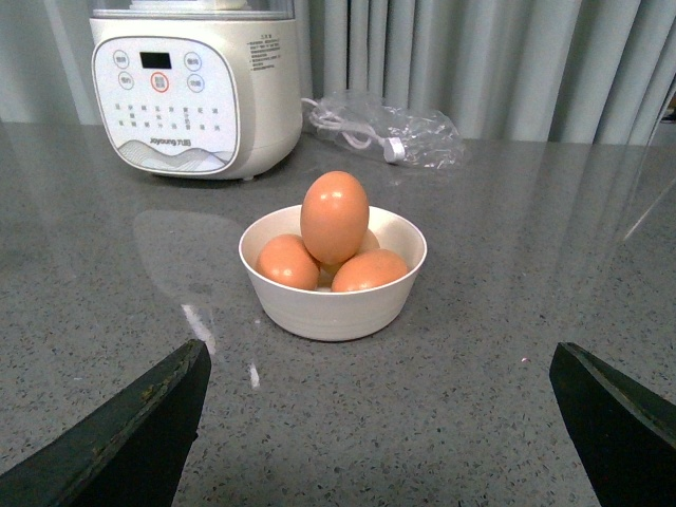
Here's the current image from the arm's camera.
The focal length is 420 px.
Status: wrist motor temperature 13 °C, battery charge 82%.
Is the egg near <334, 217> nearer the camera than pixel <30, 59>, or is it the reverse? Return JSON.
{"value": "egg near <334, 217>"}

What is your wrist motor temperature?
My wrist motor temperature is 13 °C.

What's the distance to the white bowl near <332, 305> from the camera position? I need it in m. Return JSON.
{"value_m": 0.230}

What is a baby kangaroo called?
A joey

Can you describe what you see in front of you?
A white bowl holding several brown eggs sits on a dark speckled surface. Behind it are a white kitchen appliance and a clear plastic bag with a white cord, with a pale curtain in the background. Two dark gripper fingers reach in from the lower left and lower right.

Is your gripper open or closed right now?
Open

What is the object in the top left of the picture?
It is a white kitchen appliance with a control panel on its front.

